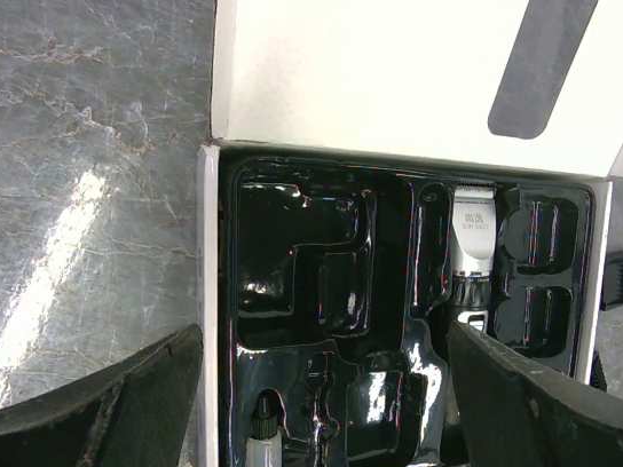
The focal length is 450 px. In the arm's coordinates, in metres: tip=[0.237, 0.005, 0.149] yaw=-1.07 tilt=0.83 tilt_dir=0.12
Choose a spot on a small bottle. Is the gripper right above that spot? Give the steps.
Small bottle: pixel (260, 452)
Where the gripper would land: (245, 283)
Offset right in the image ≈ -0.002 m
Offset up in the image ≈ -0.089 m
Image right, in the arm's axes = (cos(yaw), sin(yaw)) = (cos(-1.07), sin(-1.07)) = (0.480, -0.877)
Image up, in the arm's axes = (-sin(yaw), cos(yaw)) = (0.877, 0.480)
Move = offset right × image right + offset up × image up = -0.002 × (0.480, -0.877) + (-0.089) × (0.877, 0.480) = (-0.079, -0.041) m
New position = tip + move = (0.237, 0.005) + (-0.079, -0.041) = (0.158, -0.036) m
Distance to move = √((-0.079)² + (-0.041)²) = 0.089 m
Lined up (within 0.02 m)? 0.089 ≥ 0.02, so no
